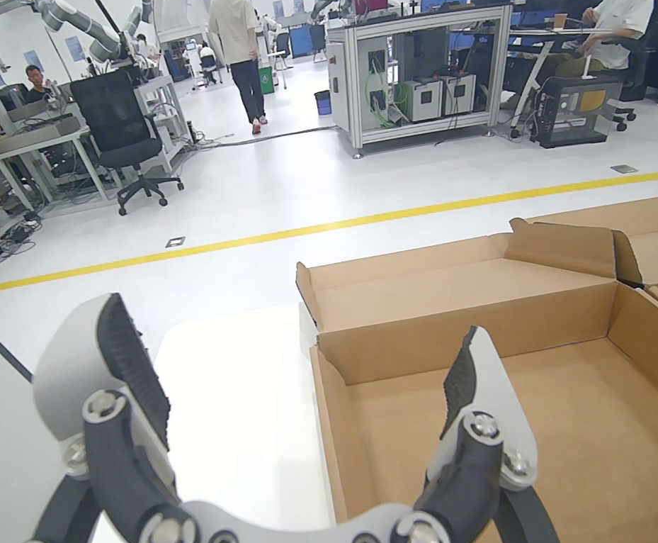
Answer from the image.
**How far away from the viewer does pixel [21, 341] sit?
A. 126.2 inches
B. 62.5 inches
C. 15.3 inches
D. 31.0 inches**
B

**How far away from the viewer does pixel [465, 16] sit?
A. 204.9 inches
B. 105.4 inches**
B

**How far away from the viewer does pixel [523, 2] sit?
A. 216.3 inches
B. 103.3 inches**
B

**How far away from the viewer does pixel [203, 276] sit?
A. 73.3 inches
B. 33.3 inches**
A

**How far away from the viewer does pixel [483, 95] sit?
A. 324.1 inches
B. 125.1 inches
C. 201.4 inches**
B

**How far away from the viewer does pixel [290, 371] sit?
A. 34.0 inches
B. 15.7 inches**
B

